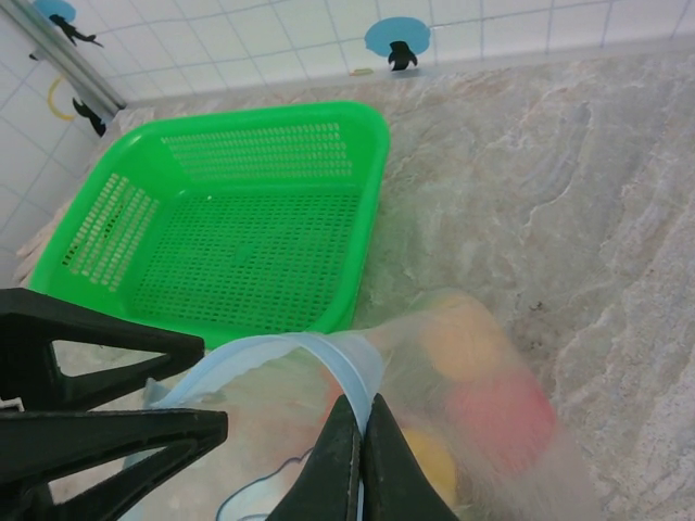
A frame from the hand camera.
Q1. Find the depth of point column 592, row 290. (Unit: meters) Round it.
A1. 0.36 meters or so.

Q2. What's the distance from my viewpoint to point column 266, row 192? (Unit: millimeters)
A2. The camera is 535 millimeters from point column 266, row 192.

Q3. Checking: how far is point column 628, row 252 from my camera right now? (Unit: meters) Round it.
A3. The camera is 0.36 meters from point column 628, row 252.

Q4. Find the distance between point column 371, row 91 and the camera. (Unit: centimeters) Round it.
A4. Depth: 57 centimeters.

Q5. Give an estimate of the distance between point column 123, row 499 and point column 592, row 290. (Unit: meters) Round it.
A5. I get 0.36 meters.

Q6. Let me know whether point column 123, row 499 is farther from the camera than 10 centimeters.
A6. Yes

